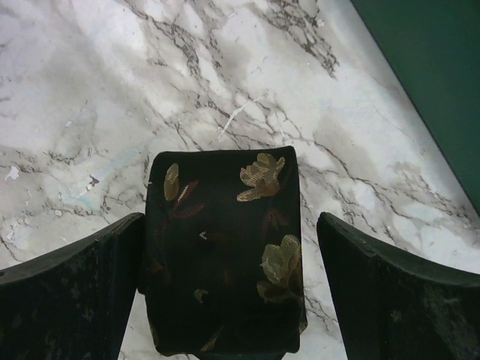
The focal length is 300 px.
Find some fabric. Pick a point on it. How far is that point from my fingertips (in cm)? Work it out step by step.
Where the fingertips would meet: pixel (230, 220), depth: about 14.9 cm
Fabric: pixel (222, 285), depth: about 12.0 cm
Forward = object depth - fingertip depth = 12.0 - 14.9 = -2.9 cm
Right of the fingertips: about -0.2 cm
Down from the fingertips: about 2.3 cm
Total distance = sqrt(forward^2 + right^2 + down^2) = sqrt((-2.9)^2 + (-0.2)^2 + 2.3^2) = 3.7 cm
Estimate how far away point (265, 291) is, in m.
0.119
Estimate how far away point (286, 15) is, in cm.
19.4
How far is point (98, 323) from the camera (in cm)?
9.9
